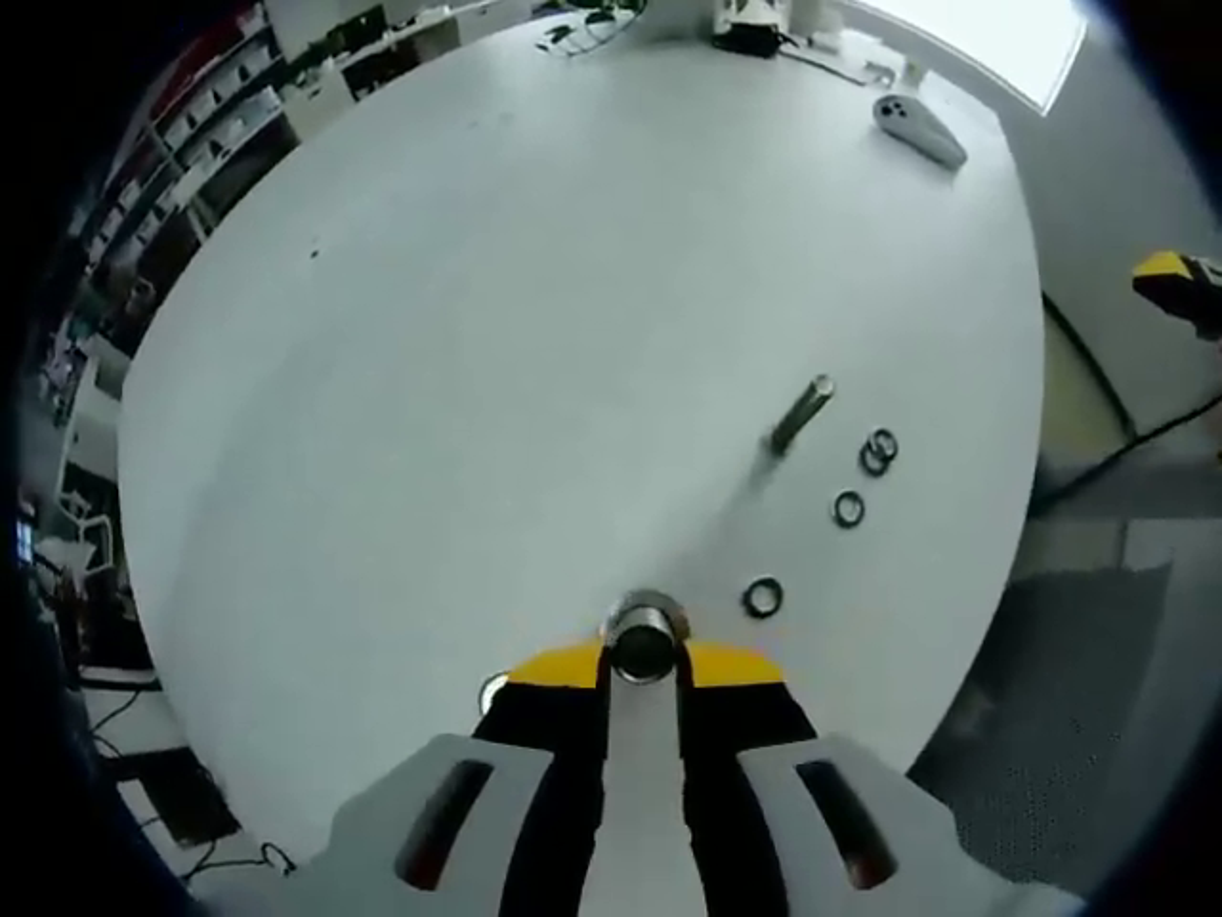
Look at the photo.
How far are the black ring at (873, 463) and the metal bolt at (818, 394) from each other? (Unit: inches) 3.2 inches.
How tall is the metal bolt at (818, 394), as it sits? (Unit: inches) 2.4 inches.
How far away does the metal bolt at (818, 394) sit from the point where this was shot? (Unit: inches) 5.3 inches.
